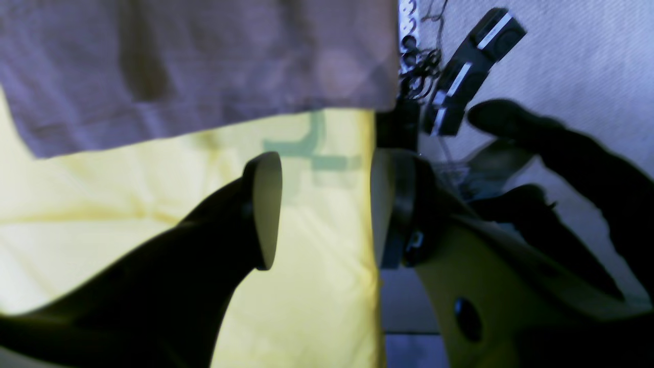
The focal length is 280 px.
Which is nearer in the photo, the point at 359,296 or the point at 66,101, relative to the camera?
the point at 66,101

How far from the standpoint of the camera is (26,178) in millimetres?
214

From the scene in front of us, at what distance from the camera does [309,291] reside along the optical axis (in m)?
0.263

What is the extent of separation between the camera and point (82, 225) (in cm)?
23.8

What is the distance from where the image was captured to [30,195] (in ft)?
0.731

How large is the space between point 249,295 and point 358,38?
250 millimetres

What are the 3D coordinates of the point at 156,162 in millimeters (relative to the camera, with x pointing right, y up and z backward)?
(-131, 18, -205)

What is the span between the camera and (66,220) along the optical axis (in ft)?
0.774

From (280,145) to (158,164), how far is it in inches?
3.69

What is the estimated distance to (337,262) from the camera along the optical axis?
9.61 inches

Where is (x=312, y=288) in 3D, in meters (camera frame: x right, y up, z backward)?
(-0.018, -0.095, -0.260)

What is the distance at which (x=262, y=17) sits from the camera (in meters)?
0.154

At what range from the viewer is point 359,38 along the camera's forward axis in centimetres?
15.9

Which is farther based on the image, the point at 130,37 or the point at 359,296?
the point at 359,296

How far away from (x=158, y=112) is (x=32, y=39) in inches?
3.03

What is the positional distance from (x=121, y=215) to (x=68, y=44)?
131 mm

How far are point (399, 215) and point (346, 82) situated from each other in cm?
11.4

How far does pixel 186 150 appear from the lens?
0.200m

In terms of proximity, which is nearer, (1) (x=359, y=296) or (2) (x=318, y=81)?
(2) (x=318, y=81)

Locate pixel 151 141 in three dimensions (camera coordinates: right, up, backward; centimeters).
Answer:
(-12.9, 3.2, -19.7)

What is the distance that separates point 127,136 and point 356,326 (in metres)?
0.251
